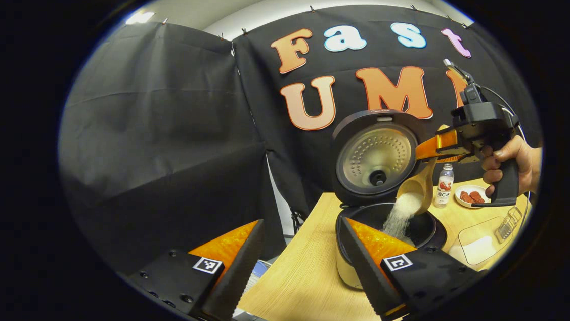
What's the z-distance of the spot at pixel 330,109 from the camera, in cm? 73.9 cm
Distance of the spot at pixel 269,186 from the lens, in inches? 41.5 in
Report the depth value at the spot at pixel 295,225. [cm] 117.5 cm
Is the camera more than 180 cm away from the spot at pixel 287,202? No
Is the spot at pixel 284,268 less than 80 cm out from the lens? Yes
